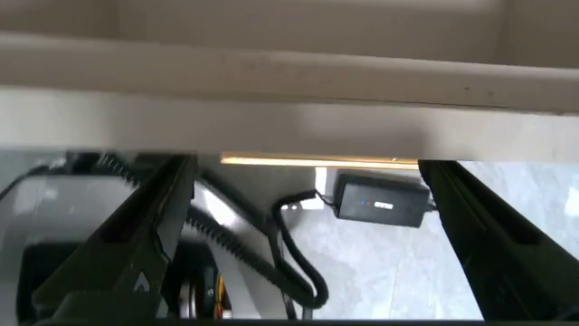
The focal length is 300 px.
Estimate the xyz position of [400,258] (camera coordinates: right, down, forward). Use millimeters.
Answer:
(294, 252, 772)

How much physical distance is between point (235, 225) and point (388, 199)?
1.292 feet

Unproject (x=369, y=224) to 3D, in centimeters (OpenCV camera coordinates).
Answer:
(20.1, 15.3, 73.1)

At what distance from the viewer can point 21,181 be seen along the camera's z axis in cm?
38.7

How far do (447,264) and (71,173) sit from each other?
85.7 cm

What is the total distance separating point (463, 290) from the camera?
81.5 centimetres

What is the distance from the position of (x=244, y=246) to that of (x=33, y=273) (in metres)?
0.311

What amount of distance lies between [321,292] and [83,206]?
39.9 centimetres

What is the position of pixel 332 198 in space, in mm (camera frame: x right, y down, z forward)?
(106, 87, 707)

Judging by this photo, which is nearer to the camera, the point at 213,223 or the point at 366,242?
the point at 213,223

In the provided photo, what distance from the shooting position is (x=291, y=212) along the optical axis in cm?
71.4

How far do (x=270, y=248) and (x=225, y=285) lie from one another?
0.292 ft

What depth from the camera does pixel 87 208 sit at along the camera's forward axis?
41.3cm

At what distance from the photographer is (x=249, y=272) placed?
45.9cm

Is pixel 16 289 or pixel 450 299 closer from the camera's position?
pixel 16 289

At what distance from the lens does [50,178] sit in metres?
0.392

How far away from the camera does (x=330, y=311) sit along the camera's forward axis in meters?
0.827

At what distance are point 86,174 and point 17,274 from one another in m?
0.194

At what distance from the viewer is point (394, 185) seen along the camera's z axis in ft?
2.247

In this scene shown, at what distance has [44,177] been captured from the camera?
0.391 metres

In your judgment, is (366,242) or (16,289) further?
(366,242)
